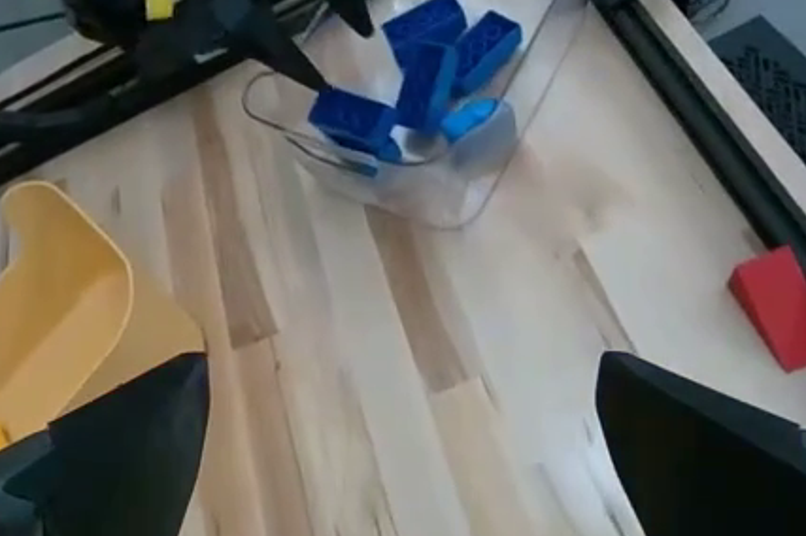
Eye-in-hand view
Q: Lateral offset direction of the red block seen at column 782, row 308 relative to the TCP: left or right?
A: right
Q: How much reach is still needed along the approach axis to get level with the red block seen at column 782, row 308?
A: 213 mm
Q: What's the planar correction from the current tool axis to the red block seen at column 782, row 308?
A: right: 233 mm / down: 79 mm
